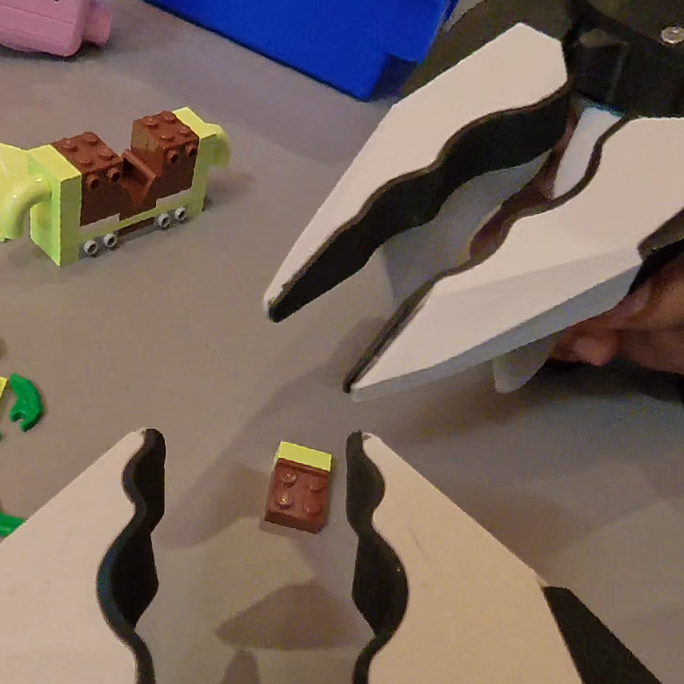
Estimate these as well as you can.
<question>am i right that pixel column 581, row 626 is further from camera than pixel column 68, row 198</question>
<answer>no</answer>
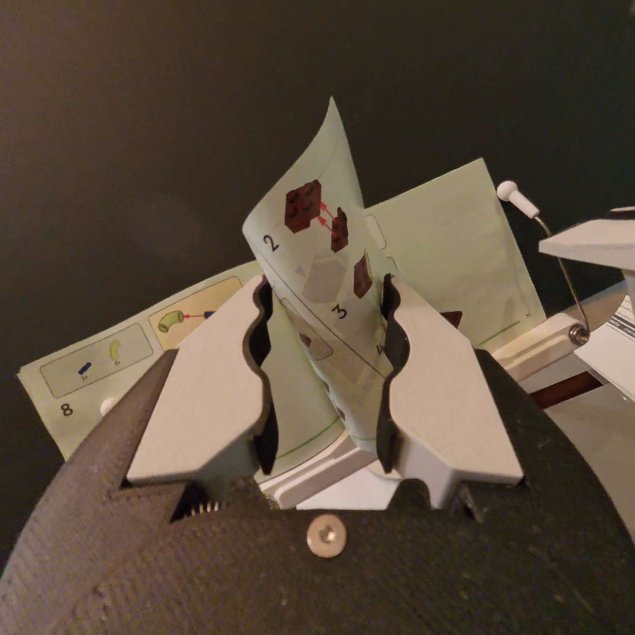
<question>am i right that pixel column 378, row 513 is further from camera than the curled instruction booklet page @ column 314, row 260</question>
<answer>no</answer>
